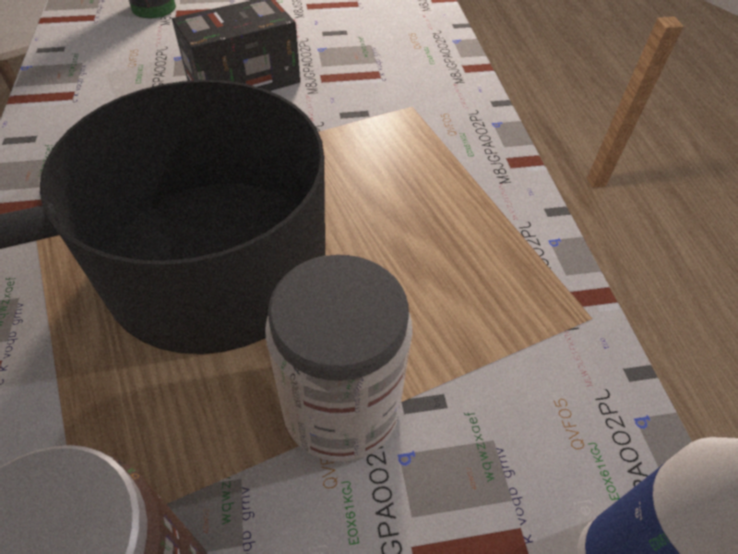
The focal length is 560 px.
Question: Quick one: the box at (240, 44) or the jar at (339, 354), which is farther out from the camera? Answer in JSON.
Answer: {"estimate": "box"}

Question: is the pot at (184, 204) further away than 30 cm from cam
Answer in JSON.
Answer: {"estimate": true}

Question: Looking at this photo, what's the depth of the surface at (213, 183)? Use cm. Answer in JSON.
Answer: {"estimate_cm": 54.8}

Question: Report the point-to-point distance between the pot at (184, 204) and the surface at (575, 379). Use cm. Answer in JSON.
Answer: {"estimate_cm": 38.0}

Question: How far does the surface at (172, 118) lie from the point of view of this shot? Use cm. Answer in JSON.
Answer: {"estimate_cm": 48.5}

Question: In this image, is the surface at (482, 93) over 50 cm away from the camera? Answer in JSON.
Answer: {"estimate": true}

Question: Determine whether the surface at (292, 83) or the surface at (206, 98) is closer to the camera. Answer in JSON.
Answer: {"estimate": "surface at (206, 98)"}

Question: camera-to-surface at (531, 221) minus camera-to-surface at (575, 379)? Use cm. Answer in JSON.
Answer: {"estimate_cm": 10.4}

